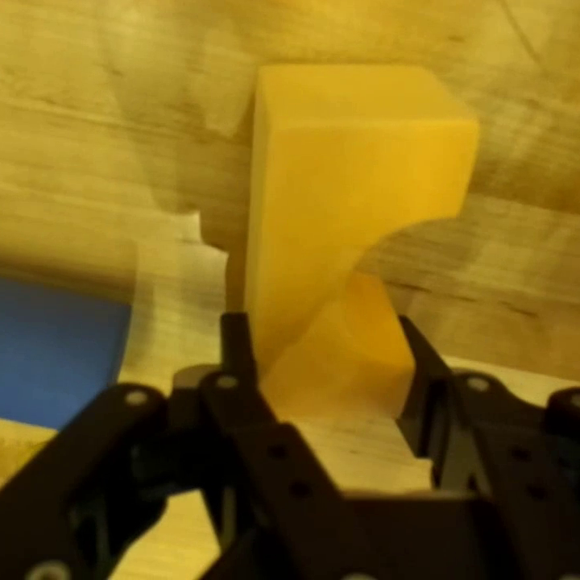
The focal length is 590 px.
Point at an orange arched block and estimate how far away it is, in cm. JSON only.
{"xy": [366, 134], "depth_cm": 10.8}
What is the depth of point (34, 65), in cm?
14.2
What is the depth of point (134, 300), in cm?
17.9
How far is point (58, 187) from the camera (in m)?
0.160
